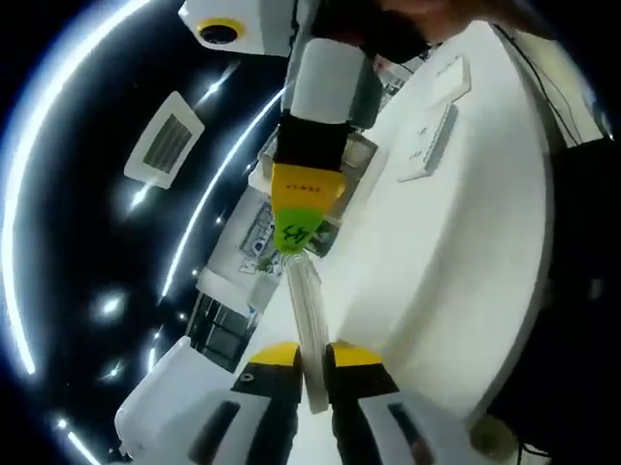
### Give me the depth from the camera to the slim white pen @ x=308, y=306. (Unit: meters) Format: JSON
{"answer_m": 0.095}

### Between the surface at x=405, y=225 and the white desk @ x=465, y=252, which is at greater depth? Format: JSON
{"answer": "surface at x=405, y=225"}

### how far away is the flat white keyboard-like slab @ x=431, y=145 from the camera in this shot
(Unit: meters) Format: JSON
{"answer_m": 0.172}

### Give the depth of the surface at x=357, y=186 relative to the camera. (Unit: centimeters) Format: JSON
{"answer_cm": 44.7}

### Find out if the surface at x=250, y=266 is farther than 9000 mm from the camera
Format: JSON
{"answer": false}

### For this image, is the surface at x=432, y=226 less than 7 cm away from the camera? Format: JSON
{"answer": false}

